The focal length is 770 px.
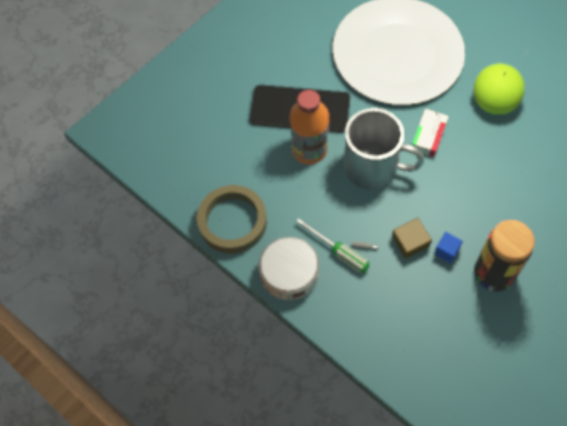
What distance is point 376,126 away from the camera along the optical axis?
114.3cm

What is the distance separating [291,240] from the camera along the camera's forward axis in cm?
109.1

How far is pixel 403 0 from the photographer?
129.3 centimetres

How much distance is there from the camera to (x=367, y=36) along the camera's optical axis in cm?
127.7

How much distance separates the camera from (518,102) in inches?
45.79

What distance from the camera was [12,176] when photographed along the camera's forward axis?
2.019 m

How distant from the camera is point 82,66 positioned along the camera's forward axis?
2158 mm

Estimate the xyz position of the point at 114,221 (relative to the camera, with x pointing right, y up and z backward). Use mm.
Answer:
(-417, -19, -1952)

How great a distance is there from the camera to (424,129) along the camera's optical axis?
1.176 m

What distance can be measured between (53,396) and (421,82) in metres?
0.765

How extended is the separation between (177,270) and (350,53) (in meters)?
0.833

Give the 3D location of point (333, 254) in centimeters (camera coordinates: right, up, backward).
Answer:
(7.3, -6.0, -111.7)

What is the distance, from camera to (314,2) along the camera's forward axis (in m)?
1.317

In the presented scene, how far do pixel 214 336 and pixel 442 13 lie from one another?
3.040 feet

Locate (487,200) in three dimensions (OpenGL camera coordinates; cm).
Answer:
(30.8, 1.9, -114.4)
